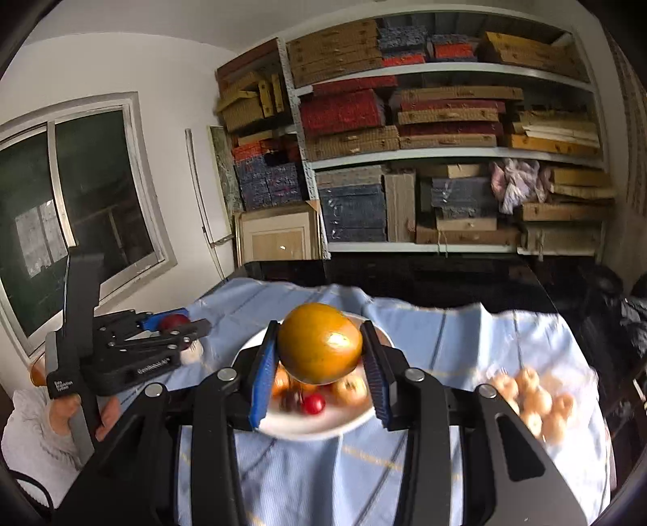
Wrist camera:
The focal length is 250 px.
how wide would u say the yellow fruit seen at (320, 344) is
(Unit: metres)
0.037 m
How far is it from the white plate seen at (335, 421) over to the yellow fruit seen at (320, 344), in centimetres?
24.5 cm
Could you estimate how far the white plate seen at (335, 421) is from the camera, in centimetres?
27.5 cm
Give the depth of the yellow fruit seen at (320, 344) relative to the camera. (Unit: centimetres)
9.8 cm
